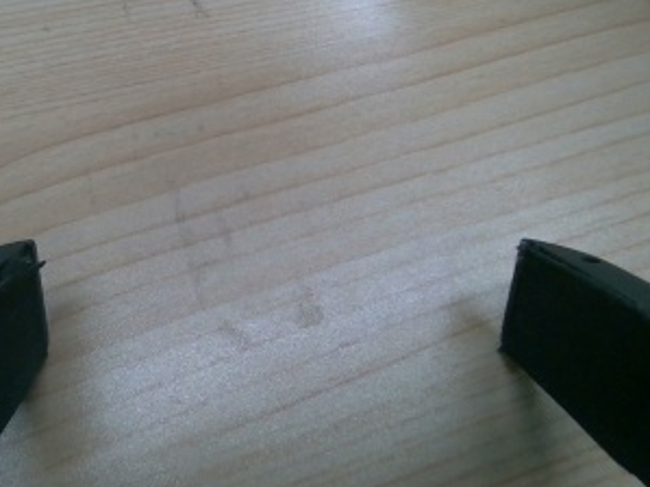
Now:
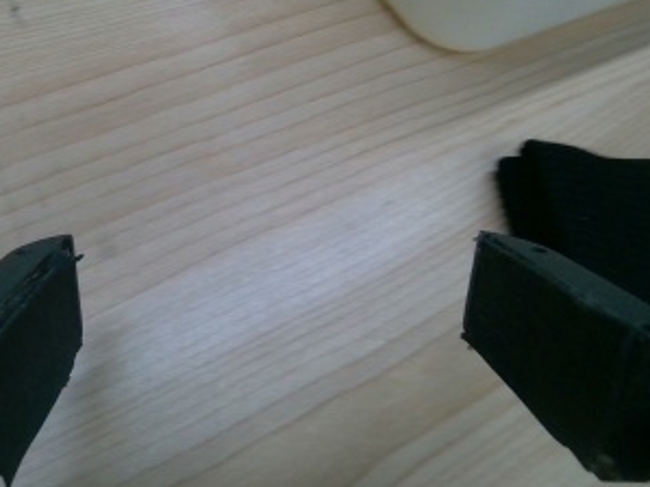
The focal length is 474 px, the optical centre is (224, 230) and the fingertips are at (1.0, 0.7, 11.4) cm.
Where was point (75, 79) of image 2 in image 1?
[266, 82]
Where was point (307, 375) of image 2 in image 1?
out of view
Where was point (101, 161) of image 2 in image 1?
[300, 190]
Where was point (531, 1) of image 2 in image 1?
out of view
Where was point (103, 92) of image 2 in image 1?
[301, 100]
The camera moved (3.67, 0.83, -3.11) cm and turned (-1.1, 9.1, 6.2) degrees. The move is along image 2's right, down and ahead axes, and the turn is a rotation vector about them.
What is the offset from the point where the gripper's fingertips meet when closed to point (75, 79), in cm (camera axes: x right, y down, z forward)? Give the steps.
In image 1: (266, 82)
Lens distortion: small
Corrected for the turn = (266, 82) rotated by (1.1, -9.1, -6.2) degrees = (174, 72)
Parallax in x = 174 - 75 = 99 px
Pixels from centre = 174 - 224 = -50 px
Depth = (focal length · move right - pixels from centre · move ahead) / parallax = (474 · 3.67 - (-50) · (-3.11)) / 99 = (1739.58 - 155.5) / 99 = 1584.08 / 99 = 16.0 cm
Right of the camera = (x - centre x) · depth / focal length = (75 - 224) · 16.0 / 474 = -5.0 cm
Down from the camera = (y - centre y) · depth / focal length = (79 - 230) · 16.0 / 474 = -5.1 cm
Offset = (right, down, depth) - fingertips = (-5.0, -5.1, 16.0) - (1.0, 0.7, 11.4) = (-6.0, -5.8, 4.6) cm
Between the fingers? no
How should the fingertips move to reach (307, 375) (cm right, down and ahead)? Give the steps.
In image 1: out of view, so can't triangulate
Depth by eye ≈ 12.4 cm
Right of the camera = (x - centre x) · depth / focal length = (307 - 224) · 12.4 / 474 = 2.2 cm
Down from the camera = (y - centre y) · depth / focal length = (375 - 230) · 12.4 / 474 = 3.8 cm
Offset = (right, down, depth) - fingertips = (2.2, 3.8, 12.4) - (1.0, 0.7, 11.4) = (1.2, 3.1, 1.0) cm
Between the fingers? no
